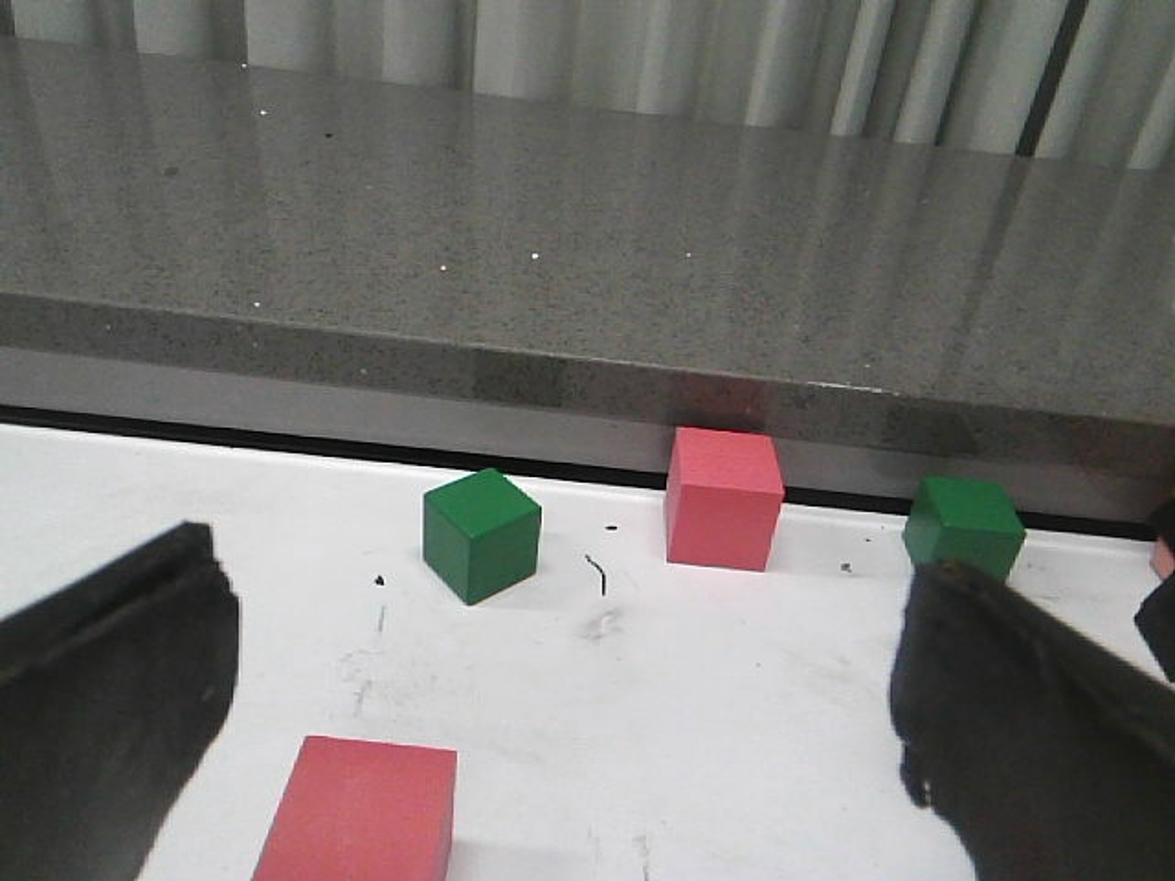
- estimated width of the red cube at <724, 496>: 6 centimeters
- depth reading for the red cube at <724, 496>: 51 centimeters
